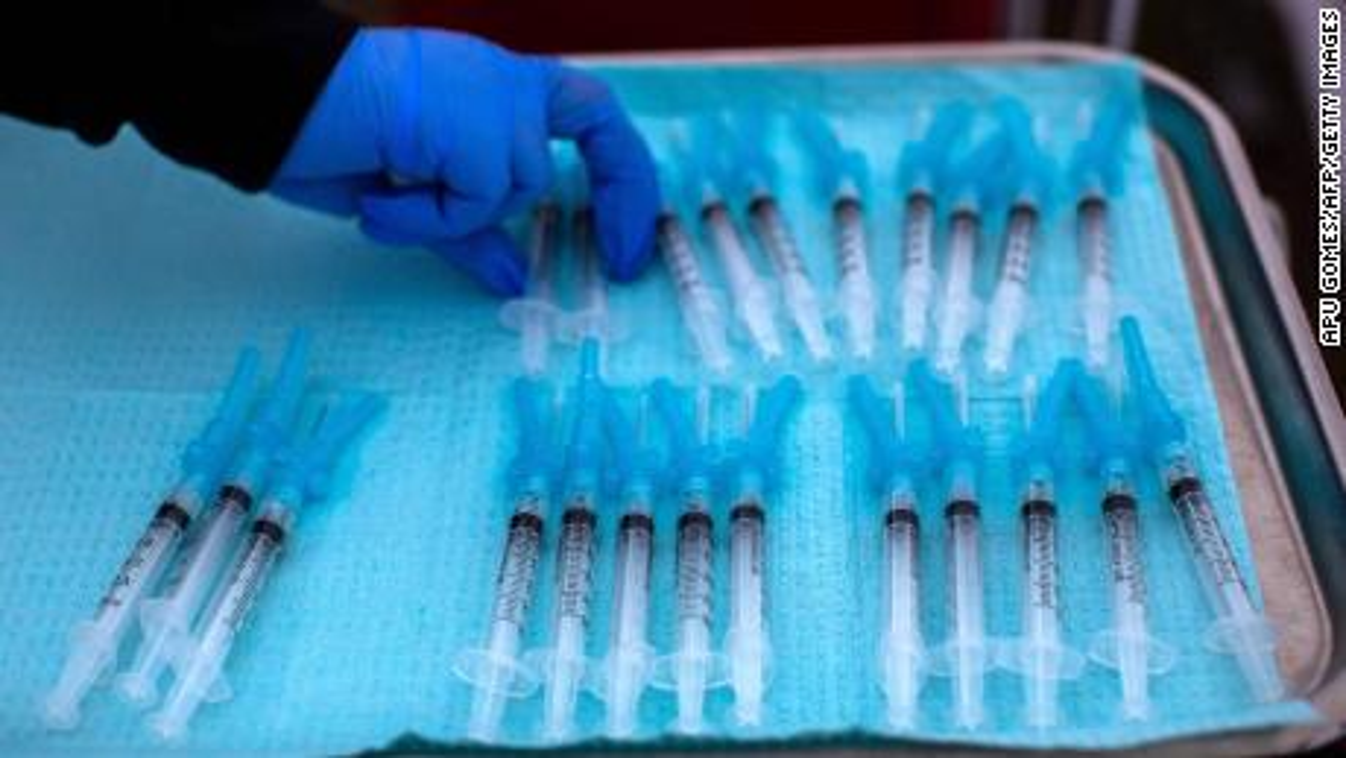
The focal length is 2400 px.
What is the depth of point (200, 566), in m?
0.73
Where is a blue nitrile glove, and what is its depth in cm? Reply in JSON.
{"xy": [466, 150], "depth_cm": 79.3}
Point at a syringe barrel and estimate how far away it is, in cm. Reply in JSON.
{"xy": [1224, 583], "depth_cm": 70.6}
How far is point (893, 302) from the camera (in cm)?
82.2
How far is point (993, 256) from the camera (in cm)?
84.3
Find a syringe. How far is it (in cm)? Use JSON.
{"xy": [574, 554], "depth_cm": 73.0}
